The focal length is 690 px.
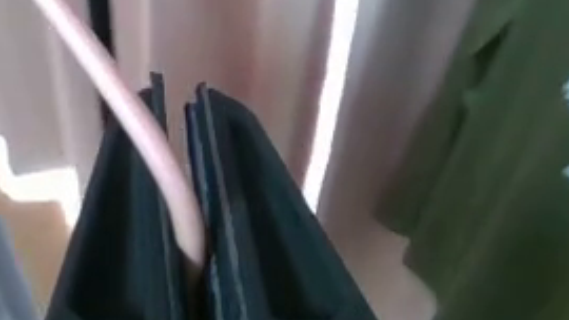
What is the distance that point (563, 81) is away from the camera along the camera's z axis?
0.472 meters

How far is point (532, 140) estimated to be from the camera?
1.674 ft

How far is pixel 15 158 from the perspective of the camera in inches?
44.63

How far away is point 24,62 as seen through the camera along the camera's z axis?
0.927m

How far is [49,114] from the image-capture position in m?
1.016
